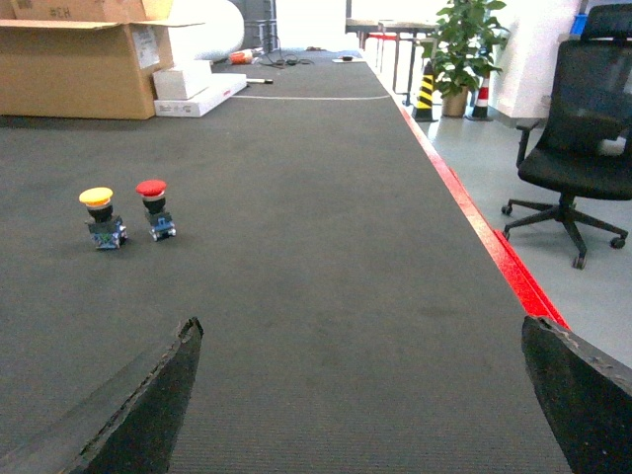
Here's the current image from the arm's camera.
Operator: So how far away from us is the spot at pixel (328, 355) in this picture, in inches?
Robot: Approx. 14.9 in
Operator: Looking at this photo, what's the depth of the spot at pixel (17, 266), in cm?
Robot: Approx. 50.4 cm
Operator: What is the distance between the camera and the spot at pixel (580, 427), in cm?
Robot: Approx. 7.9 cm
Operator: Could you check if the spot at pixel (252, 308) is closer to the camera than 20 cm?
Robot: No
